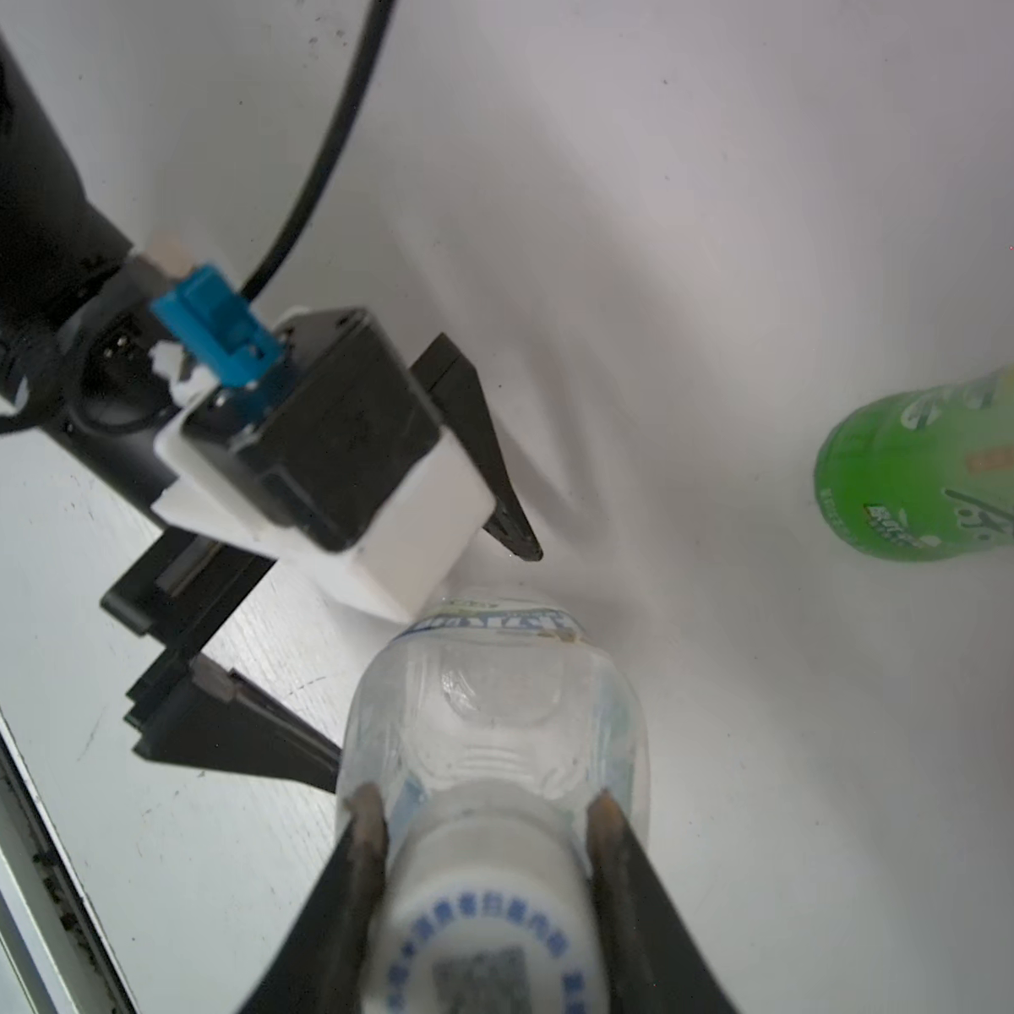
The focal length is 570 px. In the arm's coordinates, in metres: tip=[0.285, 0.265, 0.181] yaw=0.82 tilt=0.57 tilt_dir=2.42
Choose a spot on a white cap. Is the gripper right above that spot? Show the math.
White cap: at (488, 930)
Where the gripper would land: (487, 828)
Gap right in the picture ~ 0.001 m
Gap up in the picture ~ 0.001 m
Picture right, in the arm's axes = (cos(yaw), sin(yaw)) = (cos(0.82), sin(0.82)) = (0.682, 0.731)
Picture up, in the arm's axes = (-sin(yaw), cos(yaw)) = (-0.731, 0.682)
Move = gap right * picture right + gap up * picture up = 0.001 * (0.682, 0.731) + 0.001 * (-0.731, 0.682) = (0.000, 0.001) m
Goal = tip + move = (0.285, 0.265) + (0.000, 0.001) = (0.285, 0.266) m
Distance to move = sqrt(0.000**2 + 0.001**2) = 0.001 m
Lined up (within 0.02 m)? 0.001 < 0.02, so yes
